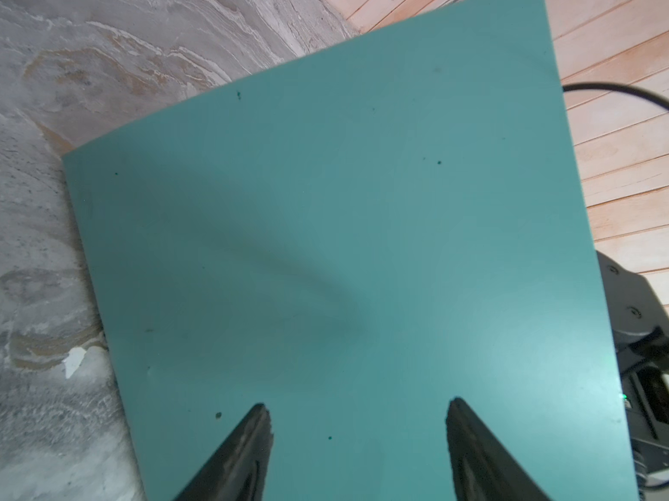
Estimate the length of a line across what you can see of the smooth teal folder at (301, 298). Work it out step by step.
True span ≈ 22.0 cm
Endpoints: (107, 338), (591, 239)
Apparent span = √((591 - 107)² + (338 - 239)²) = 494 px
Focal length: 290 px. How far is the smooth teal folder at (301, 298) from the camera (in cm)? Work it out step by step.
Depth = focal length × true span / apparent span = 290 × 22.0 / 494 = 12.9 cm
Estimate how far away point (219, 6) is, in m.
0.27
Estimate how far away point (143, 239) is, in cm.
13.7
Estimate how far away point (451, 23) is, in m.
0.11
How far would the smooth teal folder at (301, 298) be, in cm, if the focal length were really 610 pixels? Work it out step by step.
Depth = focal length × true span / apparent span = 610 × 22.0 / 494 = 27.2 cm
